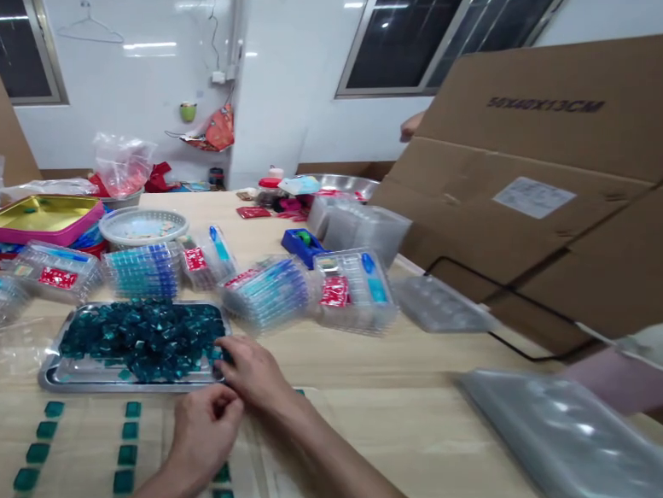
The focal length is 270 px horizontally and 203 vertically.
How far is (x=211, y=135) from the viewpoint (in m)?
1.495

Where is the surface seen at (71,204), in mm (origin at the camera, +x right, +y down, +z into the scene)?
(-737, -175, 581)

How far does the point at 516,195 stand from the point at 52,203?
3.549ft

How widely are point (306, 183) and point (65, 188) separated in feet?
2.522

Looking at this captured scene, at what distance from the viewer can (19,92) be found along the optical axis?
36.47 inches

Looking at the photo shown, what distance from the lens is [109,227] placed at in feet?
1.776

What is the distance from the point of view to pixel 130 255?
418 millimetres

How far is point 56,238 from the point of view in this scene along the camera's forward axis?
41.0 centimetres

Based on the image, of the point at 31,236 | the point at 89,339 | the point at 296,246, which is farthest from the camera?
the point at 296,246

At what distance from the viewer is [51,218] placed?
548mm

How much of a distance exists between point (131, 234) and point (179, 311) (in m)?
0.294

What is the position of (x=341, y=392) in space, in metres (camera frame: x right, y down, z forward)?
(0.008, 0.278, 0.487)

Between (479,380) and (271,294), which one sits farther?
(479,380)

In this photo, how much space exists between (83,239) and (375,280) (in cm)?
61.6

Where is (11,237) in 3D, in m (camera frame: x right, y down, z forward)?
(-0.699, -0.020, 0.376)

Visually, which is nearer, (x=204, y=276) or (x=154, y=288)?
(x=154, y=288)

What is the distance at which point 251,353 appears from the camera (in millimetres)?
376

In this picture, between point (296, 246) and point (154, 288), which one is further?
point (296, 246)

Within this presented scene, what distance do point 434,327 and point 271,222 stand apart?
0.550 meters

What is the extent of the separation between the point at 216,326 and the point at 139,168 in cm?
73.6

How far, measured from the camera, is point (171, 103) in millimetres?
1445

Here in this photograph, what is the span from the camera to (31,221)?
0.510m

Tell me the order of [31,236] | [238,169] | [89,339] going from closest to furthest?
[89,339] < [31,236] < [238,169]
